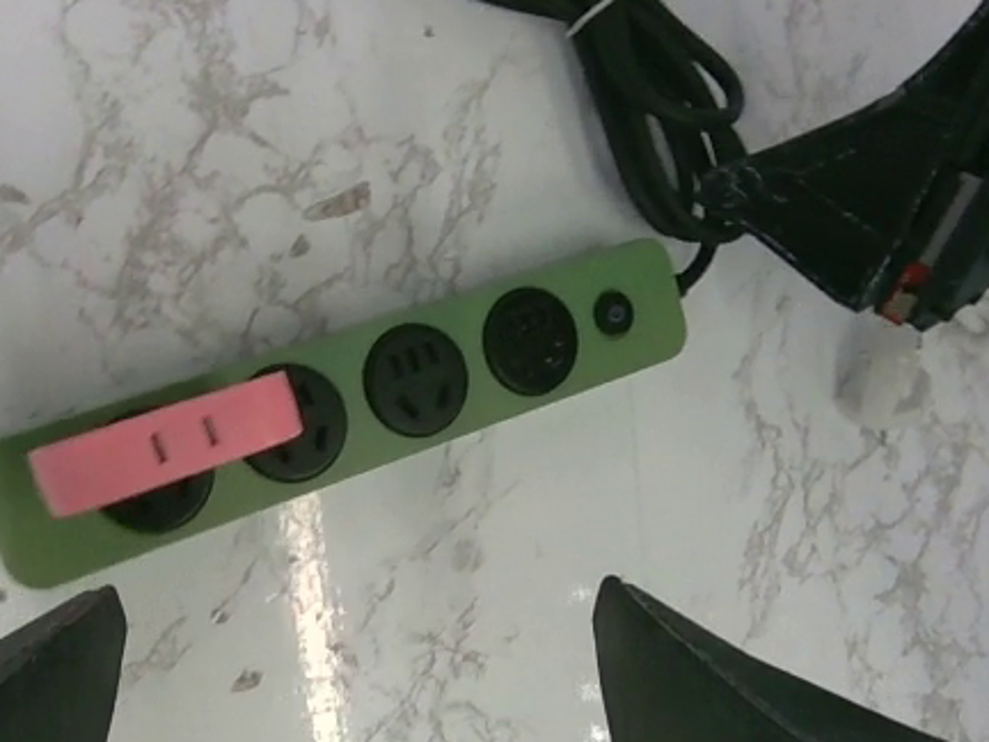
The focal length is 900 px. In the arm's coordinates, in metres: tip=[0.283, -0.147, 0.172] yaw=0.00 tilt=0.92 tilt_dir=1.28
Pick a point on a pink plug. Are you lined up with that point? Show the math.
Pink plug: at (127, 459)
Spot straight below the gripper: (194, 545)
Gap right in the picture ≈ -0.030 m
Gap up in the picture ≈ 0.027 m
Picture right, in the arm's axes = (cos(yaw), sin(yaw)) = (cos(0.00), sin(0.00)) = (1.000, 0.000)
Picture up, in the arm's axes = (-sin(yaw), cos(yaw)) = (0.000, 1.000)
Move = gap right · picture right + gap up · picture up = -0.030 · (1.000, 0.000) + 0.027 · (0.000, 1.000) = (-0.030, 0.027) m
Target = tip + move = (0.283, -0.147) + (-0.030, 0.027) = (0.253, -0.120) m
Length of the move = √((-0.030)² + 0.027²) = 0.040 m
Lined up (within 0.02 m)? 0.040 ≥ 0.02, so no
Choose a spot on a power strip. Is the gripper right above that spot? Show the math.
Power strip: at (415, 379)
Spot straight below the gripper: (194, 545)
Gap right in the picture ≈ 0.066 m
Gap up in the picture ≈ 0.054 m
Picture right, in the arm's axes = (cos(yaw), sin(yaw)) = (cos(0.00), sin(0.00)) = (1.000, 0.000)
Picture up, in the arm's axes = (-sin(yaw), cos(yaw)) = (0.000, 1.000)
Move = gap right · picture right + gap up · picture up = 0.066 · (1.000, 0.000) + 0.054 · (0.000, 1.000) = (0.066, 0.054) m
Target = tip + move = (0.283, -0.147) + (0.066, 0.054) = (0.349, -0.093) m
Length of the move = √(0.066² + 0.054²) = 0.085 m
Lined up (within 0.02 m)? 0.085 ≥ 0.02, so no
